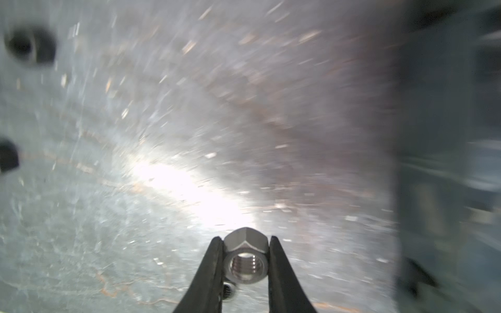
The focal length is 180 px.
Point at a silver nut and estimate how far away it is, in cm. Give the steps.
Pixel: (246, 244)
Edge pixels: (225, 255), (266, 255)
Span in the image = 266 − 225 = 41 px
Actual span ≈ 1.9 cm
Distance = focal length × actual span ÷ span in the image = 180 × 1.9 ÷ 41 = 8.3 cm
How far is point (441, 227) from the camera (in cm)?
11.2
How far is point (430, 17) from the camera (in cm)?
10.4
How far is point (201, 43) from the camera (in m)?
0.128
